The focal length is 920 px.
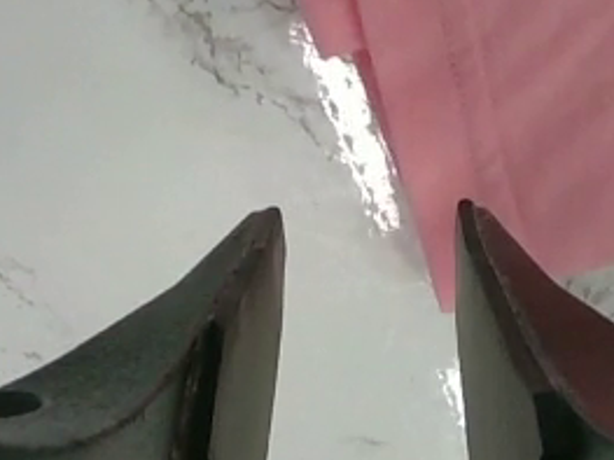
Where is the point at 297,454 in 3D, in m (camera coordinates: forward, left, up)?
(0.263, 0.002, -0.061)

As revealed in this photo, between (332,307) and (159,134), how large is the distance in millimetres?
63

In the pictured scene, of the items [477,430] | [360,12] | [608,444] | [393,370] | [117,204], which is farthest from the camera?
[393,370]

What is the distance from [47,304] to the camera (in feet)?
0.768

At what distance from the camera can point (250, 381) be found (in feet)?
0.365

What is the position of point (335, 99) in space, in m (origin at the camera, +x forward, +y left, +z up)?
(0.202, -0.006, 0.029)

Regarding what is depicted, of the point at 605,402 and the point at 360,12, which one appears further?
the point at 360,12

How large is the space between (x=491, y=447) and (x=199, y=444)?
37 mm

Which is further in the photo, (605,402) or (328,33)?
(328,33)

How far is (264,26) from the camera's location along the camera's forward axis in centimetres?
19.3

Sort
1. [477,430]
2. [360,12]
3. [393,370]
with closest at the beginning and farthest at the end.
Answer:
[477,430], [360,12], [393,370]

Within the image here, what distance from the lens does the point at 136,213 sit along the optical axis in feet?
0.719

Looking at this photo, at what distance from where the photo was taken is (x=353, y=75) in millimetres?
199

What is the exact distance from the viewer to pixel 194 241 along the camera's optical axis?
223 mm

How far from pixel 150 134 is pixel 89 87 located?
0.017 m

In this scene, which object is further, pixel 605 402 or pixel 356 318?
pixel 356 318

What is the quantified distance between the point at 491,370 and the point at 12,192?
0.478ft

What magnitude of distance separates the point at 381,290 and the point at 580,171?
0.057 meters

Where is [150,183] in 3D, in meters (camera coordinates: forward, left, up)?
(0.214, 0.036, 0.011)

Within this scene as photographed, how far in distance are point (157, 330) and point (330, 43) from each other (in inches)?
4.37

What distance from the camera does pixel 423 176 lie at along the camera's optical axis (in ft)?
0.694

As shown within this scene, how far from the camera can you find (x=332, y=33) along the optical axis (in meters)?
0.193

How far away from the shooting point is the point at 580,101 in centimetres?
20.1
